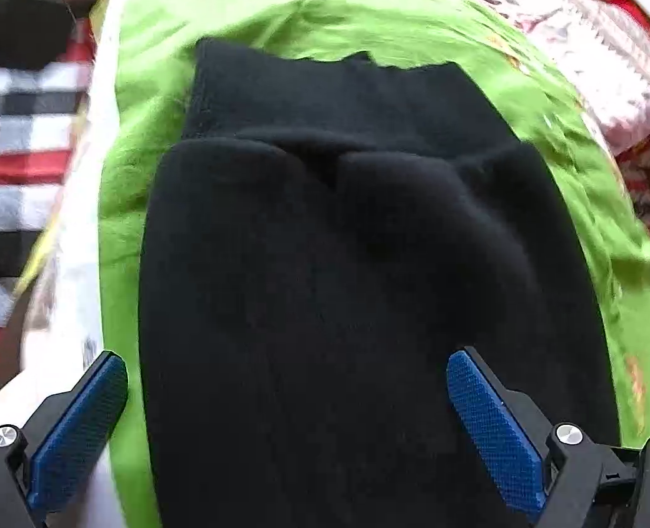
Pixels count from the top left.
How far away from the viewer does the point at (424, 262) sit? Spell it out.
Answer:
Twelve centimetres
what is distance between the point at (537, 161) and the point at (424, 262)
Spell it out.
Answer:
Eight centimetres
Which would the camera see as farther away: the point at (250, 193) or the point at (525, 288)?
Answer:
The point at (525, 288)
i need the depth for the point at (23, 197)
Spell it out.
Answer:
Twenty-five centimetres
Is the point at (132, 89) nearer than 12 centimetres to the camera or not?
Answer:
No
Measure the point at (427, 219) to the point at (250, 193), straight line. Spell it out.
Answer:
Six centimetres
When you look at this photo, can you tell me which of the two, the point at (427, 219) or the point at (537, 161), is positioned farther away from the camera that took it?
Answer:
The point at (537, 161)
